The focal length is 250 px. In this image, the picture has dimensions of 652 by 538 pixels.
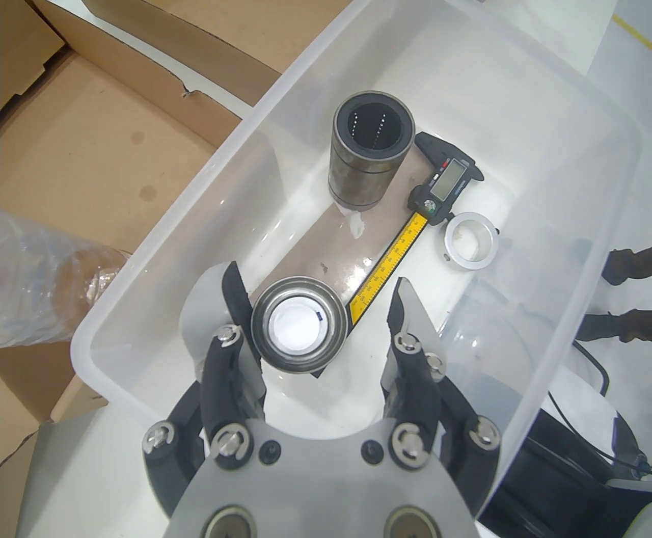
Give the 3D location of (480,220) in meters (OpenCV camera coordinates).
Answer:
(0.135, -0.051, 0.203)

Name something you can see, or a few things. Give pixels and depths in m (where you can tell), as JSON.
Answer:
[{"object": "aluminium ring", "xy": [471, 240]}, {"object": "round steel bearing", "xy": [300, 326]}, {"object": "clear plastic bin", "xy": [560, 163]}, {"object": "upright dark cylindrical bushing", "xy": [369, 153], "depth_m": 0.145}, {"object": "digital caliper", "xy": [443, 184], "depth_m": 0.204}]

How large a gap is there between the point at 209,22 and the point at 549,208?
0.369 m

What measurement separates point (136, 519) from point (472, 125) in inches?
17.55

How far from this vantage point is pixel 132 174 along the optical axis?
0.691ft

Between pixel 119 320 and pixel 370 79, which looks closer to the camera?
pixel 119 320

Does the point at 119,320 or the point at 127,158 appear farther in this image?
the point at 127,158

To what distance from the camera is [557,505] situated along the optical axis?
1.524 ft

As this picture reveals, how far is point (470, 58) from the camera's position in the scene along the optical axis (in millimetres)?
186

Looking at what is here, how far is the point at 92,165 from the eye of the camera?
210mm

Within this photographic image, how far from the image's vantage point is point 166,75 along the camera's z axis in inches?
6.27

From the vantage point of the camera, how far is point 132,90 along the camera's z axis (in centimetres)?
21.9

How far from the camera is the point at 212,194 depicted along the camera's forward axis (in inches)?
4.62

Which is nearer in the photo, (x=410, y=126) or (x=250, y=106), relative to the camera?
(x=410, y=126)

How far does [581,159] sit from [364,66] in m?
0.180

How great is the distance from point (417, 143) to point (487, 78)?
7.4 cm

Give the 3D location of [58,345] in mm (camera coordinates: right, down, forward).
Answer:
(-199, 49, 170)

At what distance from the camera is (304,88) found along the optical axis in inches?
5.14
